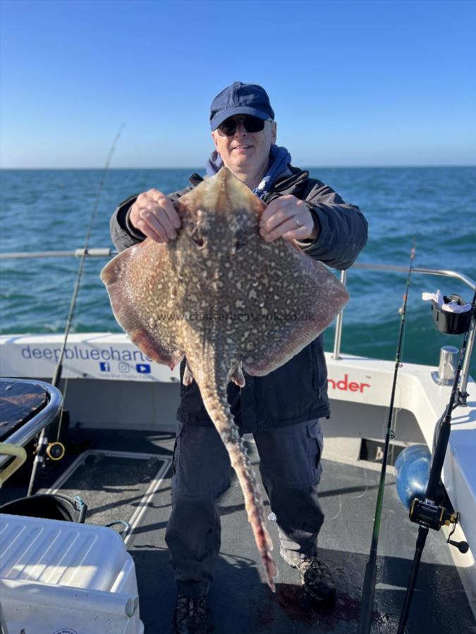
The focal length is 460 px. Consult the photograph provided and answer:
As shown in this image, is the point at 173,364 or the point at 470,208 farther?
the point at 470,208

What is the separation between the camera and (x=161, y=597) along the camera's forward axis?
2967mm

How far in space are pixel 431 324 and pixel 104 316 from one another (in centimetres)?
898

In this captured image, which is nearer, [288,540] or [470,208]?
[288,540]

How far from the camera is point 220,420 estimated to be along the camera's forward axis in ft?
5.83

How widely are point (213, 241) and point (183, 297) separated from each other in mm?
268

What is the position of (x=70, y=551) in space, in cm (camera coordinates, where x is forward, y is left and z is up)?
(201, 73, -103)

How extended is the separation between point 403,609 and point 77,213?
117ft

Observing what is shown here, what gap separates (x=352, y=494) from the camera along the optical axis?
4.00 metres

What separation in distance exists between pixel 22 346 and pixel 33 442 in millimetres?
1029

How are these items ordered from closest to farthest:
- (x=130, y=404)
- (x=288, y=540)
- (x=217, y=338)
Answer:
(x=217, y=338) < (x=288, y=540) < (x=130, y=404)

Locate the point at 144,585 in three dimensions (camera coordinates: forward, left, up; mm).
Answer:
(3066, 626, -1791)

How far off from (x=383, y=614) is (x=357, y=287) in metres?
13.1

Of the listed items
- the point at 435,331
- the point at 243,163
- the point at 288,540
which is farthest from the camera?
the point at 435,331

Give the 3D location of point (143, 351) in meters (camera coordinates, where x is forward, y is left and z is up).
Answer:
(2.04, 0.42, -0.15)

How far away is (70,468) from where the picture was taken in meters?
4.41

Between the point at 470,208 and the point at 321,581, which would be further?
the point at 470,208

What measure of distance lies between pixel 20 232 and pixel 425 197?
3470cm

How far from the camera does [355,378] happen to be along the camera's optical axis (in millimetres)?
4223

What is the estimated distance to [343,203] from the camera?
2.30 m

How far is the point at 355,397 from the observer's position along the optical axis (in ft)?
14.0

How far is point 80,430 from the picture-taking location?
16.5 feet

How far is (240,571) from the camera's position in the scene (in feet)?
10.3
